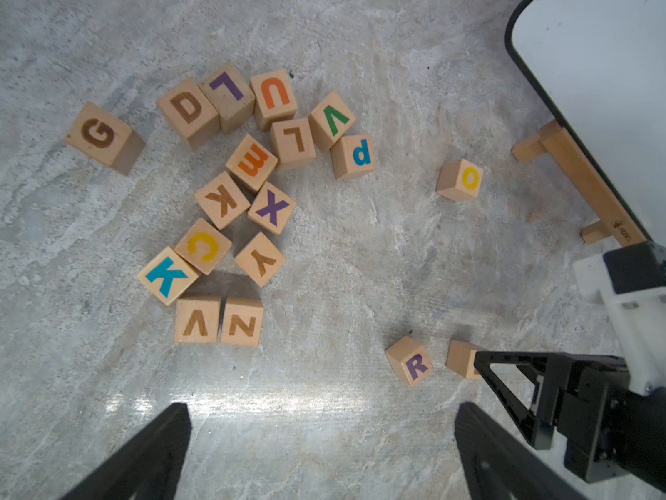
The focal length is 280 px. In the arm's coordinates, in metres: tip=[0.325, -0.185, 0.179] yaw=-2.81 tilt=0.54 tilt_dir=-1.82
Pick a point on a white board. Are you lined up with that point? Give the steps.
White board: pixel (622, 61)
Spot straight below the gripper: (266, 311)
Error right in the picture ~ 0.288 m
Error up in the picture ~ 0.199 m
Picture right, in the arm's axes = (cos(yaw), sin(yaw)) = (cos(-2.81), sin(-2.81)) = (-0.946, -0.326)
Picture up, in the arm's axes = (-sin(yaw), cos(yaw)) = (0.326, -0.946)
Move = error right * picture right + error up * picture up = 0.288 * (-0.946, -0.326) + 0.199 * (0.326, -0.946) = (-0.208, -0.282) m
New position = tip + move = (0.325, -0.185) + (-0.208, -0.282) = (0.117, -0.467) m
Distance to move = sqrt((-0.208)**2 + (-0.282)**2) = 0.350 m
Lined up (within 0.02 m)? 0.350 >= 0.02, so no
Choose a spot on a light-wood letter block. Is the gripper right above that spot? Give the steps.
Light-wood letter block: pixel (167, 275)
Spot straight below the gripper: (266, 311)
Error right in the picture ~ -0.072 m
Error up in the picture ~ 0.035 m
Picture right, in the arm's axes = (cos(yaw), sin(yaw)) = (cos(-2.81), sin(-2.81)) = (-0.946, -0.326)
Picture up, in the arm's axes = (-sin(yaw), cos(yaw)) = (0.326, -0.946)
Move = error right * picture right + error up * picture up = -0.072 * (-0.946, -0.326) + 0.035 * (0.326, -0.946) = (0.080, -0.010) m
New position = tip + move = (0.325, -0.185) + (0.080, -0.010) = (0.405, -0.195) m
Distance to move = sqrt(0.080**2 + (-0.010)**2) = 0.081 m
Lined up (within 0.02 m)? 0.081 >= 0.02, so no
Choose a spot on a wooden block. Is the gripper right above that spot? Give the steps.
Wooden block: pixel (98, 134)
Spot straight below the gripper: (266, 311)
Error right in the picture ~ -0.112 m
Error up in the picture ~ 0.124 m
Picture right, in the arm's axes = (cos(yaw), sin(yaw)) = (cos(-2.81), sin(-2.81)) = (-0.946, -0.326)
Picture up, in the arm's axes = (-sin(yaw), cos(yaw)) = (0.326, -0.946)
Move = error right * picture right + error up * picture up = -0.112 * (-0.946, -0.326) + 0.124 * (0.326, -0.946) = (0.146, -0.081) m
New position = tip + move = (0.325, -0.185) + (0.146, -0.081) = (0.471, -0.266) m
Distance to move = sqrt(0.146**2 + (-0.081)**2) = 0.167 m
Lined up (within 0.02 m)? 0.167 >= 0.02, so no
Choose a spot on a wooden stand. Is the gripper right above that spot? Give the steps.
Wooden stand: pixel (553, 141)
Spot straight below the gripper: (266, 311)
Error right in the picture ~ 0.278 m
Error up in the picture ~ 0.151 m
Picture right, in the arm's axes = (cos(yaw), sin(yaw)) = (cos(-2.81), sin(-2.81)) = (-0.946, -0.326)
Picture up, in the arm's axes = (-sin(yaw), cos(yaw)) = (0.326, -0.946)
Move = error right * picture right + error up * picture up = 0.278 * (-0.946, -0.326) + 0.151 * (0.326, -0.946) = (-0.214, -0.233) m
New position = tip + move = (0.325, -0.185) + (-0.214, -0.233) = (0.111, -0.418) m
Distance to move = sqrt((-0.214)**2 + (-0.233)**2) = 0.316 m
Lined up (within 0.02 m)? 0.316 >= 0.02, so no
